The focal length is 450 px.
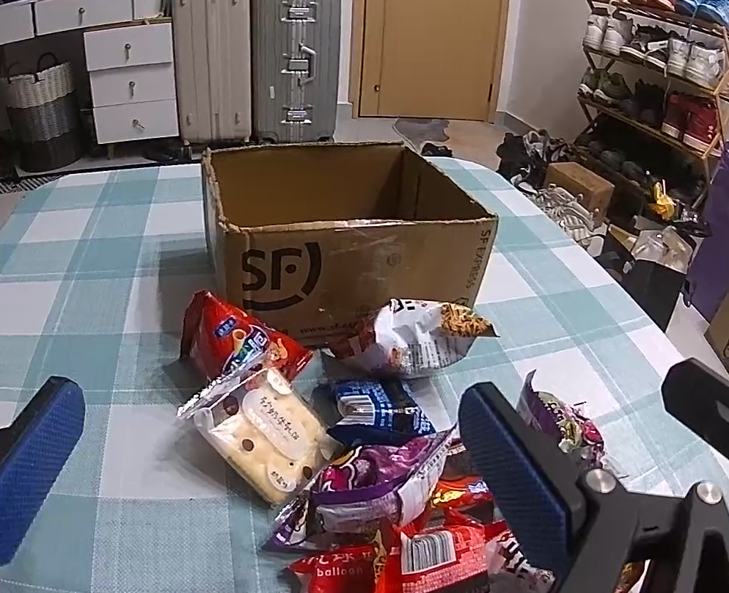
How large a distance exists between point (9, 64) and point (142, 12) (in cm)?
84.9

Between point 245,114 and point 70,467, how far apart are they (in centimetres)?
167.7

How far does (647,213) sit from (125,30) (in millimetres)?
1861

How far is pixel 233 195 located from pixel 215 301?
0.175m

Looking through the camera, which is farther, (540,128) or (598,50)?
(540,128)

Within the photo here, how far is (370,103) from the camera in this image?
2305 mm

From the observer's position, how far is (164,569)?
0.190 m

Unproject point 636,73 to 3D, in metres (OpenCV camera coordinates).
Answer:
(1.177, -0.841, 1.441)

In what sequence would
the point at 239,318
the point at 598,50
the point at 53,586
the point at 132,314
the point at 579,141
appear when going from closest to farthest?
the point at 53,586, the point at 239,318, the point at 132,314, the point at 598,50, the point at 579,141

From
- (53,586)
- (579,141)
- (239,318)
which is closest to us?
(53,586)

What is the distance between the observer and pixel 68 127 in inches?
57.64

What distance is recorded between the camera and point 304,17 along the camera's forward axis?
1460 millimetres

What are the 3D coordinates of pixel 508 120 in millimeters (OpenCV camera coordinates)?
(928, -1037, 2536)

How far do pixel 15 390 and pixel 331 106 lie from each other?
1.720 m

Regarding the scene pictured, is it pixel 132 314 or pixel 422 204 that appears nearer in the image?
pixel 132 314

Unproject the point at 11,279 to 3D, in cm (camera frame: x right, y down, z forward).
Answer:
(-33.7, -0.8, 33.9)

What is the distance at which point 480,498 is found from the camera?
227 mm

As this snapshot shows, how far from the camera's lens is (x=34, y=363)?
0.273 metres

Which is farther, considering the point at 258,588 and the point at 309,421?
the point at 309,421

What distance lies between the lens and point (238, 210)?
0.408 m

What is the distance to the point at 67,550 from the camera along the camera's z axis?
0.179 meters

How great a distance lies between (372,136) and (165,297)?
1921mm

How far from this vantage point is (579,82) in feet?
6.388
